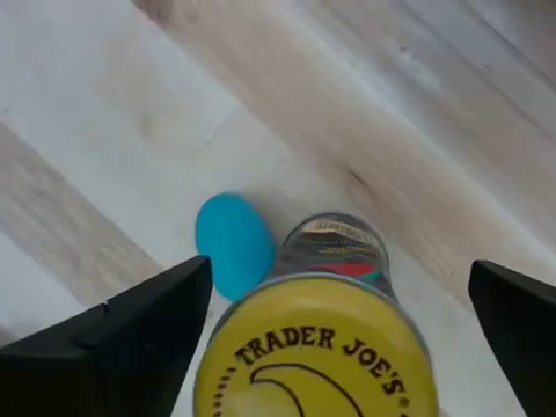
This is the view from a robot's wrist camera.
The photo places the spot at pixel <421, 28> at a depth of 154 millimetres.
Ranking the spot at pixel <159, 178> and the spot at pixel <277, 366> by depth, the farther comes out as the spot at pixel <159, 178>.
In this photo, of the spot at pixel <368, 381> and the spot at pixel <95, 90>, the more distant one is the spot at pixel <95, 90>.
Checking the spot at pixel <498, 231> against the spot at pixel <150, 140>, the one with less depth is the spot at pixel <498, 231>.
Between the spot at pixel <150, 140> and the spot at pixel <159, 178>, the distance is 18 millimetres.
